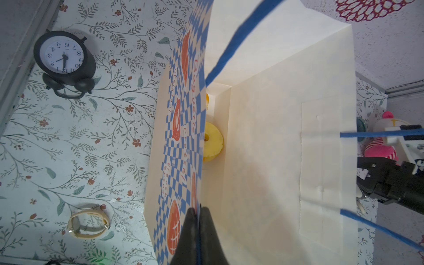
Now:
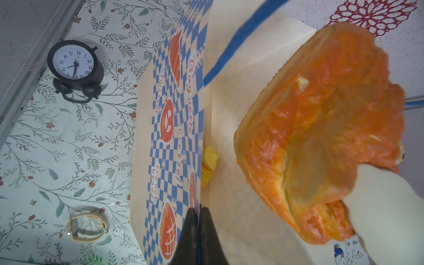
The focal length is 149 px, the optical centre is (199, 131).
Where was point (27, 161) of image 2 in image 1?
[24, 161]
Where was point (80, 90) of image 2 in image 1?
[71, 85]
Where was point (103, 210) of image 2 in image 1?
[103, 206]
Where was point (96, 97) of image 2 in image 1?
[89, 92]
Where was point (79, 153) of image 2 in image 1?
[76, 151]
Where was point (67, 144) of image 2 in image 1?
[62, 142]
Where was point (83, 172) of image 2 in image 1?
[81, 170]
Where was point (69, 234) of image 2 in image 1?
[71, 231]
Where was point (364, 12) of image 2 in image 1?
out of view
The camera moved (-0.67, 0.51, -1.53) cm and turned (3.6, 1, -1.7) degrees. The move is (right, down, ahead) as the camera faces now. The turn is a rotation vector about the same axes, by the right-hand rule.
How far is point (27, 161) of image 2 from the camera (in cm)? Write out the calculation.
Same point in image 1: (24, 161)
Lens distortion: small
With the camera's turn undone = (24, 161) rotated by (-3.6, -1, 1.7) degrees = (14, 166)
Parallax in x = 14 − 27 = -13 px
Pixels from centre = 14 − 199 = -185 px
Depth = (focal length × move right − pixels from centre × move ahead) ÷ parallax = (149 × (-0.67) − (-185) × (-1.53)) ÷ (-13) = (-99.83 − 283.05) ÷ (-13) = -382.88 ÷ (-13) = 29.5 cm
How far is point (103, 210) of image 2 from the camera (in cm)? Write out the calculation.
Same point in image 1: (103, 206)
Lens distortion: small, but non-square pixels can throw off triangulation
Depth ≈ 31.7 cm
